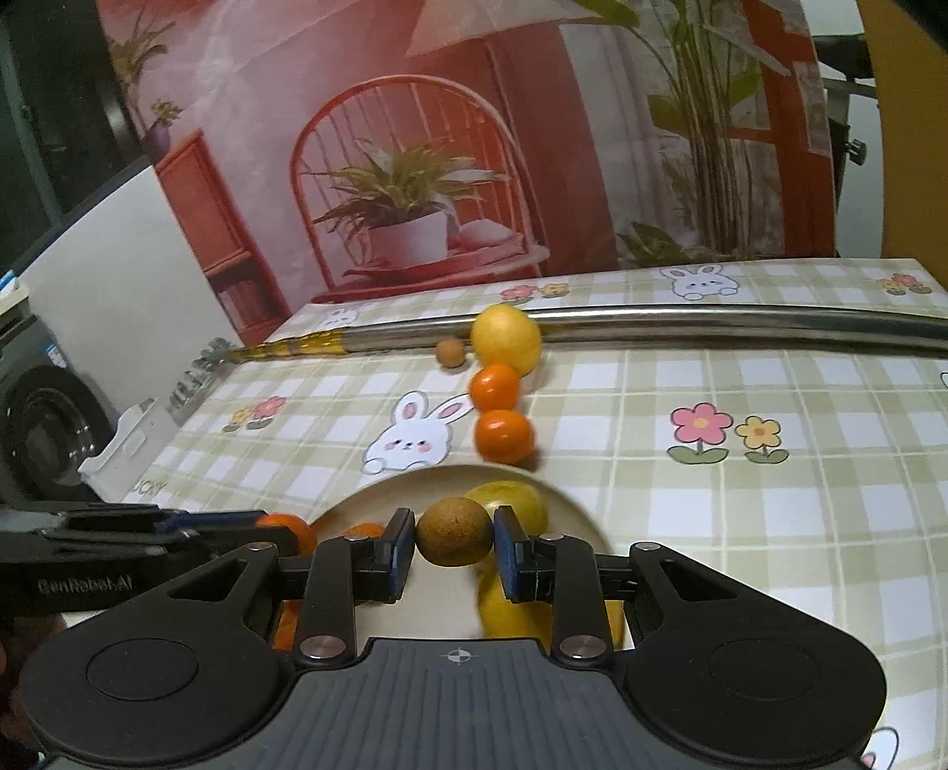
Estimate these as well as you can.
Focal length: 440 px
### At a constant speed, which of the small brown round fruit at (x=455, y=531) or the smaller orange fruit at (x=505, y=437) would the camera reach sooner if heading straight for it?
A) the small brown round fruit
B) the smaller orange fruit
A) the small brown round fruit

### If the only one of the small brown round fruit at (x=455, y=531) and the smaller orange fruit at (x=505, y=437) left unmoved is the one nearest the lens, is the small brown round fruit at (x=455, y=531) left unmoved?
A) no
B) yes
B) yes

